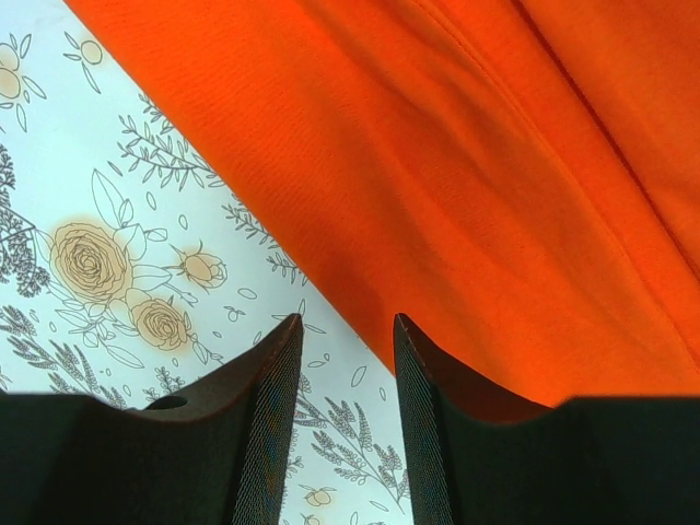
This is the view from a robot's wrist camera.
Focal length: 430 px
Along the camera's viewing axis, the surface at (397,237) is 0.16 m out.
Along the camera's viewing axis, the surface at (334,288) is 0.17 m out.
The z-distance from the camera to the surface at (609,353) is 0.16 m.
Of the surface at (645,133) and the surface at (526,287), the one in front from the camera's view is the surface at (645,133).
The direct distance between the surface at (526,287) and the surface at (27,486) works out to 0.15 m.
